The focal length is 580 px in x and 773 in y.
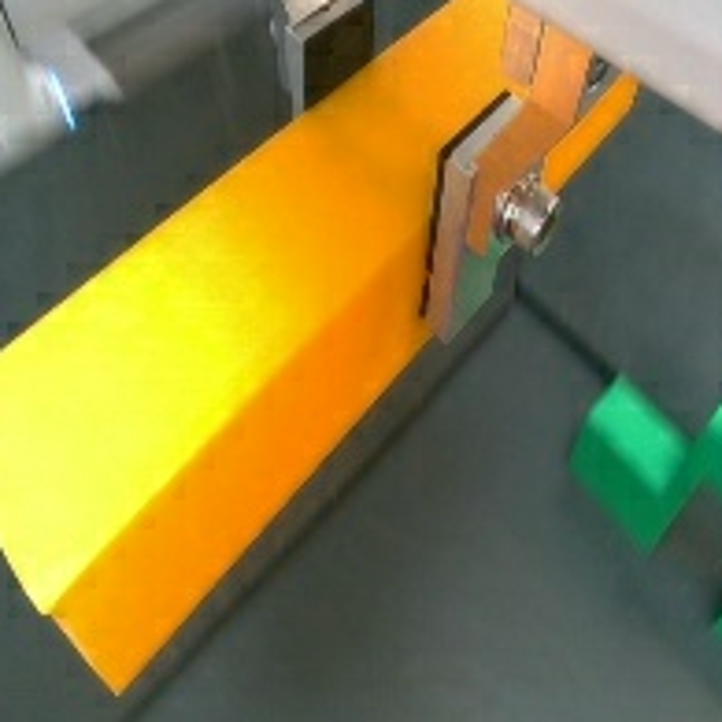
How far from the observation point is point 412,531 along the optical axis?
35.1 cm

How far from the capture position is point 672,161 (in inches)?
14.70

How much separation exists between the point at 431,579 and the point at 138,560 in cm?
25.7

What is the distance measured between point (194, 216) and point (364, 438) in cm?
24.6

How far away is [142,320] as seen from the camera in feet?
0.374

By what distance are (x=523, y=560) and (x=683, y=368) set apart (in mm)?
146

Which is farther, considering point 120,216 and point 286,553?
point 286,553

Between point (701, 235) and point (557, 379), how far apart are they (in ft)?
0.367

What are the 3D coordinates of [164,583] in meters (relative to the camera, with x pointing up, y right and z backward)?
(-0.033, -0.039, -0.113)

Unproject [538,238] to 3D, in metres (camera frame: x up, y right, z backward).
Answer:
(0.018, 0.036, -0.117)

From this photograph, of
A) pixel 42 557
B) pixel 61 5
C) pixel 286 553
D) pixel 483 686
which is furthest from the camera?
pixel 61 5

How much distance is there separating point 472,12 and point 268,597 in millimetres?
258

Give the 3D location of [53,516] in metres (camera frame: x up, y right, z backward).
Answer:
(-0.020, -0.052, -0.096)

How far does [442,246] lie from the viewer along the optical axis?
0.421 ft

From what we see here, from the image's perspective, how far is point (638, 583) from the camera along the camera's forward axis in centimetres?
33.5

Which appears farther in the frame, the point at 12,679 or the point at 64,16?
the point at 64,16

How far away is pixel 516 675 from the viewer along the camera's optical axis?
0.312 metres

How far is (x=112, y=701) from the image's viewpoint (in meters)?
0.292

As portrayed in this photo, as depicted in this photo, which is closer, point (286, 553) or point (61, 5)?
point (286, 553)

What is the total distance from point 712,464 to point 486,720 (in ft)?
0.485

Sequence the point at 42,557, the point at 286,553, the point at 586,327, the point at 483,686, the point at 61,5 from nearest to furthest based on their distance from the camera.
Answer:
the point at 42,557
the point at 483,686
the point at 286,553
the point at 586,327
the point at 61,5

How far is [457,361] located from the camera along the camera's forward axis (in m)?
0.409

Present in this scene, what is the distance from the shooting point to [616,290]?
39.8cm
